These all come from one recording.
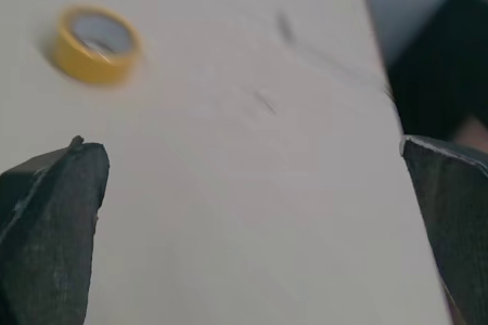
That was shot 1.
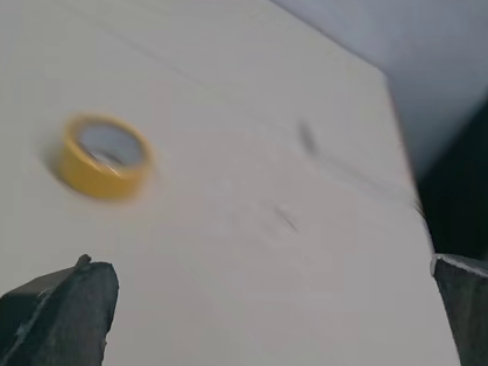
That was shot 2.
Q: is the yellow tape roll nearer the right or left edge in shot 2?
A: left
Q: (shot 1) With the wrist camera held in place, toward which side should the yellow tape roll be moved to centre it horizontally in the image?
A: right
